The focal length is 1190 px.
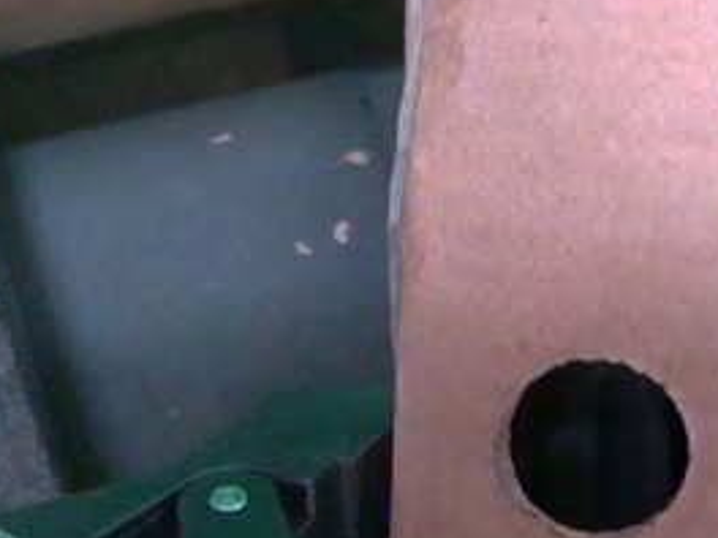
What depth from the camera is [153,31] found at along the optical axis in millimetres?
536

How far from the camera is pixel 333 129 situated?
1.782 ft

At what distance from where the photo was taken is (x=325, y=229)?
1.788 ft

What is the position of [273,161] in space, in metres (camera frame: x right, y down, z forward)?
(-0.036, -0.047, 0.541)

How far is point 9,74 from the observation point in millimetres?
533

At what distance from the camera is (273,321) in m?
0.55

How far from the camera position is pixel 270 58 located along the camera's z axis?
1.784 ft

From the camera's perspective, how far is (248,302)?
0.54m

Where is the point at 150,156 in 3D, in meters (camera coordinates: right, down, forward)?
(-0.088, -0.049, 0.535)

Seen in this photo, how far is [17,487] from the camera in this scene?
0.44 meters

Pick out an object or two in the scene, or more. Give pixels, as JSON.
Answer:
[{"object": "box", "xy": [667, 61]}]
